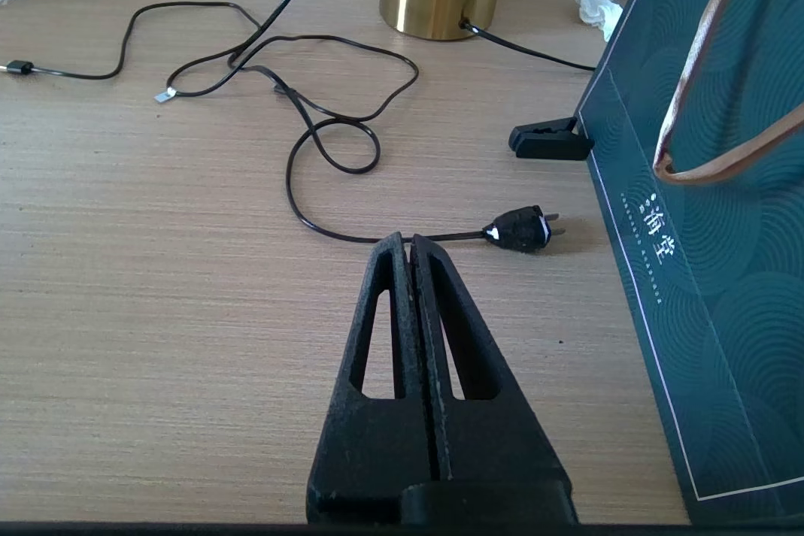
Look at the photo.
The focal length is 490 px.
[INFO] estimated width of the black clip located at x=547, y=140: 3.4 centimetres
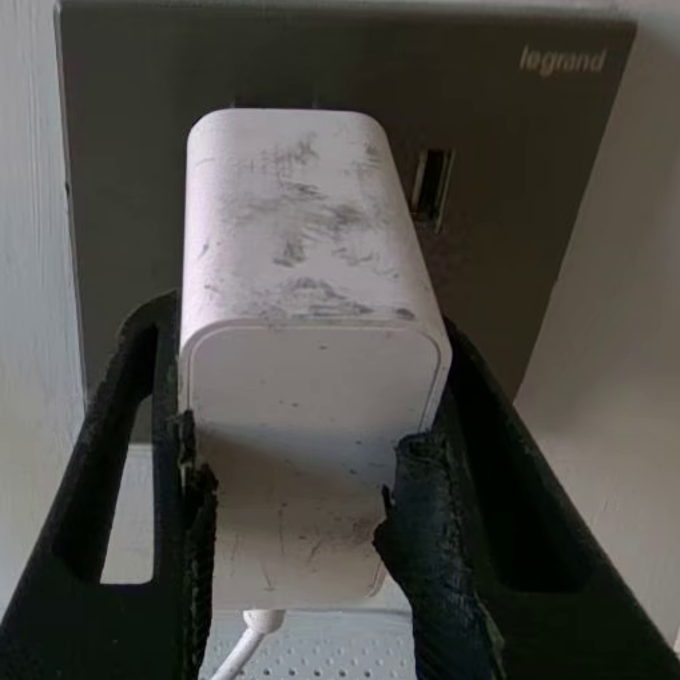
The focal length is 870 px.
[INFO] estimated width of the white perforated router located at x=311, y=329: 3.0 centimetres
